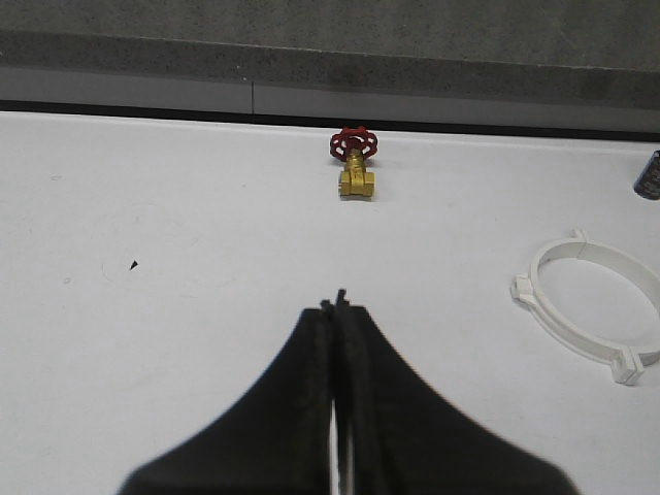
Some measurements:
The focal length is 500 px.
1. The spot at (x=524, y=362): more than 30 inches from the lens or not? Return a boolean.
false
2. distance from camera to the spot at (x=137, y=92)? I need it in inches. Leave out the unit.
22.8
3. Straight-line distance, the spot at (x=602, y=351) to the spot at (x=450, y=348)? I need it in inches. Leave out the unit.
4.5
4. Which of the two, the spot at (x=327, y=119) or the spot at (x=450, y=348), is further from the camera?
spot at (x=327, y=119)
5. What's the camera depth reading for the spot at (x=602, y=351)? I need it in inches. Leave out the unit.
15.3
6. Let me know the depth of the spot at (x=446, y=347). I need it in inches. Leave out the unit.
15.6
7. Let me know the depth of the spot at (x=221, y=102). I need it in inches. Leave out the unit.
23.3
